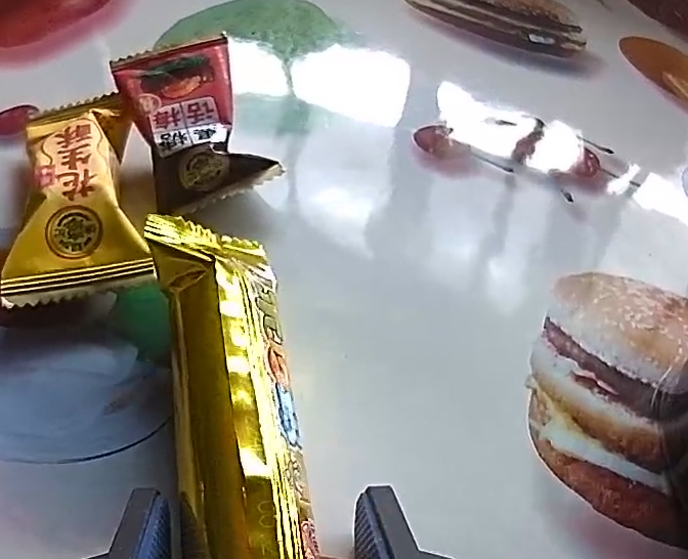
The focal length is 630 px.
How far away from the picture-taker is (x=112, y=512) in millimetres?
120

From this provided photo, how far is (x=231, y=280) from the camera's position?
0.405 ft

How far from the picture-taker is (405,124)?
0.706ft

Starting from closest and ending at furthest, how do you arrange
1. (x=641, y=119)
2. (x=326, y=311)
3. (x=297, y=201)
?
(x=326, y=311) < (x=297, y=201) < (x=641, y=119)

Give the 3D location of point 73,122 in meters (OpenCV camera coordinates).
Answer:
(-0.079, -0.049, 0.173)

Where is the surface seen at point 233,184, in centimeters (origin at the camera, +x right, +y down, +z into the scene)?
(-3.0, -2.7, 17.5)

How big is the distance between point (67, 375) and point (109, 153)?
0.215 ft

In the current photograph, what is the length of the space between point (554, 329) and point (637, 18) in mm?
259

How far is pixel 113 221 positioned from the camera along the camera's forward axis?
151mm

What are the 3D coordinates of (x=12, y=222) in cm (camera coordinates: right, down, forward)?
(-9.7, -1.9, 16.8)

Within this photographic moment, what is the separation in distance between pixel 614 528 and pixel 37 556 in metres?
0.13

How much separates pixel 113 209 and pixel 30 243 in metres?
0.02

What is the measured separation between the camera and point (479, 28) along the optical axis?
0.27 metres

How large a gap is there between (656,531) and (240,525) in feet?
0.34

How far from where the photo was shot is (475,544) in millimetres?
127

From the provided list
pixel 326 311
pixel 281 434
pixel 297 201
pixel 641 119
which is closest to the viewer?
pixel 281 434

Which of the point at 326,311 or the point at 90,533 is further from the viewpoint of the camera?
the point at 326,311

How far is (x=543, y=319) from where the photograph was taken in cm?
16.8

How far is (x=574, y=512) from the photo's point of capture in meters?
0.13

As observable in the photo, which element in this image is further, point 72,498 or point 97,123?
point 97,123

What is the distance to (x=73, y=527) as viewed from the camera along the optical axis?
11.6cm

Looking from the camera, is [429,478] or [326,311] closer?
[429,478]

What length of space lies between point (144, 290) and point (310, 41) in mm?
139
